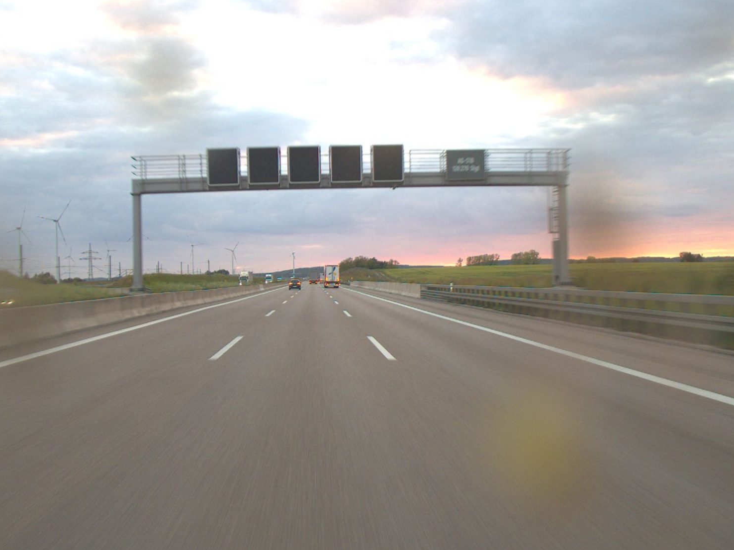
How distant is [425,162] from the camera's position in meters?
36.4

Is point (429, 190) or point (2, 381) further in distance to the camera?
point (429, 190)

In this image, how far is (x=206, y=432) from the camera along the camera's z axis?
333 inches

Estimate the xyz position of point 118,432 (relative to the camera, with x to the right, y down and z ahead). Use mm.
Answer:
(-2656, 1608, 8455)

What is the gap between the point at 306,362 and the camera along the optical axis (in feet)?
53.5

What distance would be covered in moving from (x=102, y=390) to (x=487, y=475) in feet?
23.4

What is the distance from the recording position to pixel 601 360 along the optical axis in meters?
16.8

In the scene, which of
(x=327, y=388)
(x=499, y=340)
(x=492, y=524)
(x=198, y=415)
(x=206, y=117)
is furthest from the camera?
(x=206, y=117)

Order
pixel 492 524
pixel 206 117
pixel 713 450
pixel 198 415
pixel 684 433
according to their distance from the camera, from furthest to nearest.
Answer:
pixel 206 117
pixel 198 415
pixel 684 433
pixel 713 450
pixel 492 524

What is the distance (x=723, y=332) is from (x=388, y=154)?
815 inches

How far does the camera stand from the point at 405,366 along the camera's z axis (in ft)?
51.2

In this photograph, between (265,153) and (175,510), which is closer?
(175,510)

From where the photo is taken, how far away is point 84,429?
8690 millimetres

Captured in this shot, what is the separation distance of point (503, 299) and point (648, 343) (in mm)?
23279

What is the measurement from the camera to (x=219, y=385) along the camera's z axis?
12338mm

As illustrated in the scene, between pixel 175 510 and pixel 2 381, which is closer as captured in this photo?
pixel 175 510

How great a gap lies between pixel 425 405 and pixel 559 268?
28.4m

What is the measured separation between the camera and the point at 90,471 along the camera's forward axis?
21.9 feet

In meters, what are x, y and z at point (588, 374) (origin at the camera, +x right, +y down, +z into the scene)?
(3.88, 1.66, 14.29)

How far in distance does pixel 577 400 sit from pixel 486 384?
6.56 ft

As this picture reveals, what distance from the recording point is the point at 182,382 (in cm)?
1284

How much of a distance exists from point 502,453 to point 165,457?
3141mm

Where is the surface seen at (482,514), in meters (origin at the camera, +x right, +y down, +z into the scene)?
(0.79, 1.58, 5.57)
